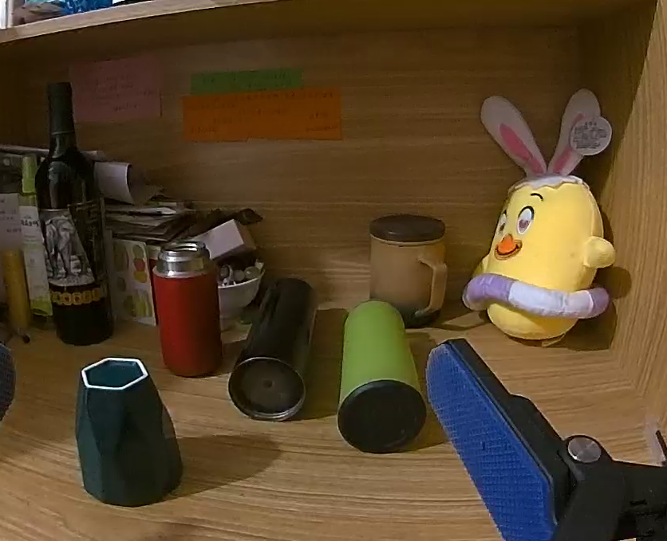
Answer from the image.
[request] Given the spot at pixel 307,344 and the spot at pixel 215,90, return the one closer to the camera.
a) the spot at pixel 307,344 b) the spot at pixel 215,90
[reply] a
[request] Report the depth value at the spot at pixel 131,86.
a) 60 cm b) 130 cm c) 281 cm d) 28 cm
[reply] a
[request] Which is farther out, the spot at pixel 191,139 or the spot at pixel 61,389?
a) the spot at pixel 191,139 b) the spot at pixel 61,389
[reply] a
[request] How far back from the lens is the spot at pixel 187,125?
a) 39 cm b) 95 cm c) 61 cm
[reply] c
